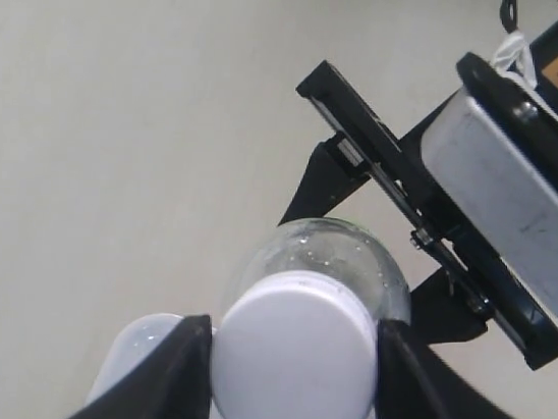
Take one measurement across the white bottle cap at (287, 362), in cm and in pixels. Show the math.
True span ≈ 3.0 cm
Edges: (212, 362), (376, 362)
Span in pixels = 376 − 212 = 164 px
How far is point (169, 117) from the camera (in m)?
0.359
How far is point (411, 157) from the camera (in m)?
0.198
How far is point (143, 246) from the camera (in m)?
0.333
